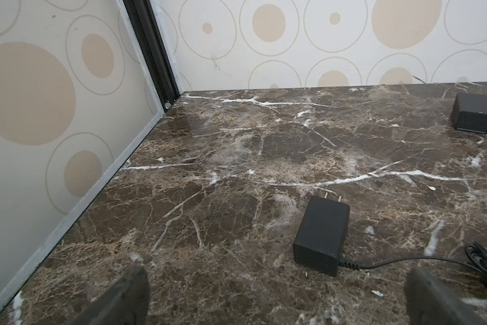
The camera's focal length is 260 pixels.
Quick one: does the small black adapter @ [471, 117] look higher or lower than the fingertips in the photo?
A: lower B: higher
B
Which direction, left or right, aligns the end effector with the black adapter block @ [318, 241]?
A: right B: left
A
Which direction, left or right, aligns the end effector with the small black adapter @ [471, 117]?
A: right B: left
A
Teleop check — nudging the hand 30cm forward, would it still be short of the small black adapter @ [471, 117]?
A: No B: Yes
A
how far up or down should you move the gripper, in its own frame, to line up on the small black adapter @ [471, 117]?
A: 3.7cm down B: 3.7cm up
A
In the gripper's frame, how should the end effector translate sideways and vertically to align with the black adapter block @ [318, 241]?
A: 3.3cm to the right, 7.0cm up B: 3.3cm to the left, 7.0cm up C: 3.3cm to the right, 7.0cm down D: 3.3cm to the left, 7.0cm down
C
